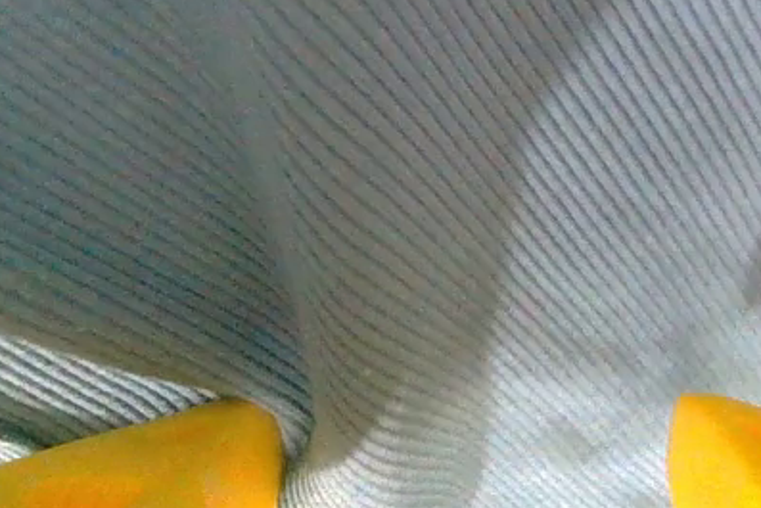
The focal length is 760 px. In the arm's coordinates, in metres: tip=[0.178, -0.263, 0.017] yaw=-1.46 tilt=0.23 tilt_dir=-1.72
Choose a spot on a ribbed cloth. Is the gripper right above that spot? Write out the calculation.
Ribbed cloth: at (457, 79)
Going straight down, the gripper lands at: (463, 410)
Error right in the image ≈ 0.000 m
Error up in the image ≈ 0.046 m
Image right, in the arm's axes = (cos(yaw), sin(yaw)) = (cos(-1.46), sin(-1.46)) = (0.111, -0.994)
Image up, in the arm's axes = (-sin(yaw), cos(yaw)) = (0.994, 0.111)
Move = error right × image right + error up × image up = 0.000 × (0.111, -0.994) + 0.046 × (0.994, 0.111) = (0.046, 0.005) m
Goal = tip + move = (0.178, -0.263) + (0.046, 0.005) = (0.224, -0.258) m
Length of the move = √(0.046² + 0.005²) = 0.046 m
Lined up (within 0.02 m)? 0.046 ≥ 0.02, so no
